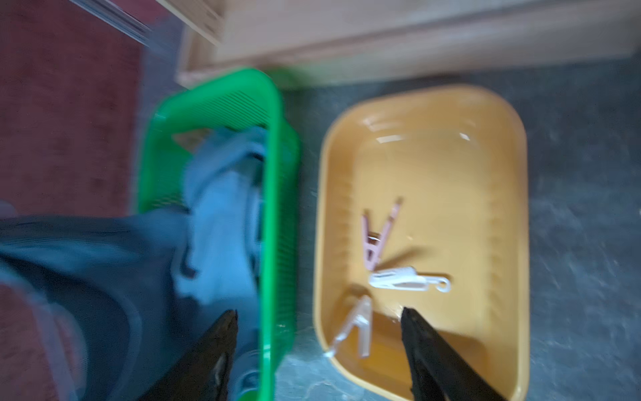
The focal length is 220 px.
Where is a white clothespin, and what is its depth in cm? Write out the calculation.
Location: (401, 277)
Edges: (409, 290), (410, 266)
Size in pixels = √((410 − 409)² + (290 − 266)²) = 24 px
Real size ≈ 2.5 cm
Distance from the camera = focal length × real size ÷ size in pixels = 220 × 2.5 ÷ 24 = 22.9 cm
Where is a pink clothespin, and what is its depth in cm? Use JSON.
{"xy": [372, 244], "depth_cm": 25.6}
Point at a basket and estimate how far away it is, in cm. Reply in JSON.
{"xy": [237, 102], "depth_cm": 30.4}
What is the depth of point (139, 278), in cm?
26.8
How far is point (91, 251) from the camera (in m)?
0.254
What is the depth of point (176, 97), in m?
0.330
